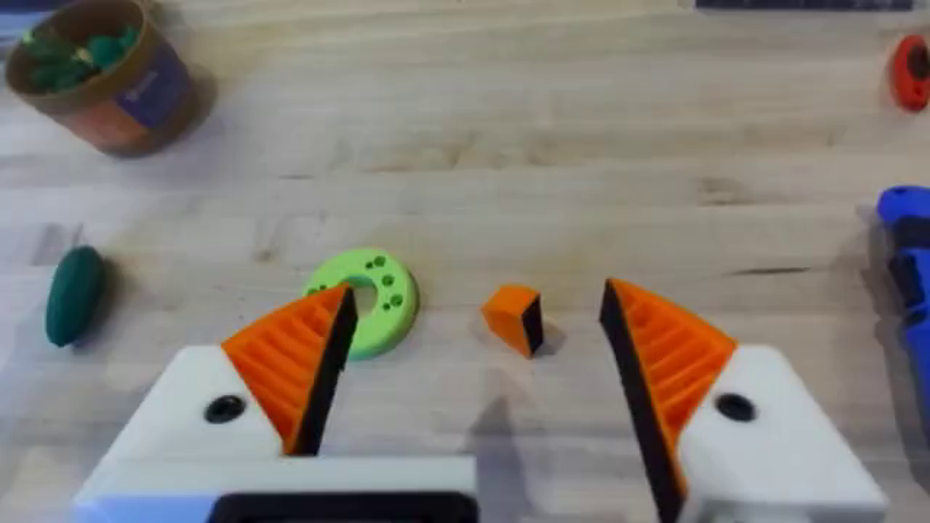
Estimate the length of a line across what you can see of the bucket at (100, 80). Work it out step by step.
Real size ≈ 12.4 cm
Edge pixels: (63, 125), (157, 30)
Size in pixels = √((157 - 63)² + (125 - 30)²) = 134 px
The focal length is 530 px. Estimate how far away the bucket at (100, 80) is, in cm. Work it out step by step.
Distance from the camera = focal length · real size / size in pixels = 530 · 12.4 / 134 = 49.0 cm
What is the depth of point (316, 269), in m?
0.448
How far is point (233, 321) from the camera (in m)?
0.437
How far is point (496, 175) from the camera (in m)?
0.465
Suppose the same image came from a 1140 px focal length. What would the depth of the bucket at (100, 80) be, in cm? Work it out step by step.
Distance from the camera = focal length · real size / size in pixels = 1140 · 12.4 / 134 = 105.5 cm
